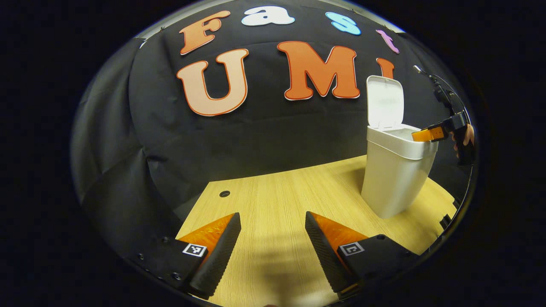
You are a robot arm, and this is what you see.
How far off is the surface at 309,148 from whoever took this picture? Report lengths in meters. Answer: 0.61 meters.
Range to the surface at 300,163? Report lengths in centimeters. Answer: 65 centimeters, roughly.
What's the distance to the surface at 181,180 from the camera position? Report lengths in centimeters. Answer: It's 55 centimeters away.
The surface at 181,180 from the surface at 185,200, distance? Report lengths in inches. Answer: Roughly 5 inches in a straight line.
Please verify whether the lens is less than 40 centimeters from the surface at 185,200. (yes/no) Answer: no
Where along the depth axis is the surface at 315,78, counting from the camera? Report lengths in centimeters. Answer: Estimated at 44 centimeters.
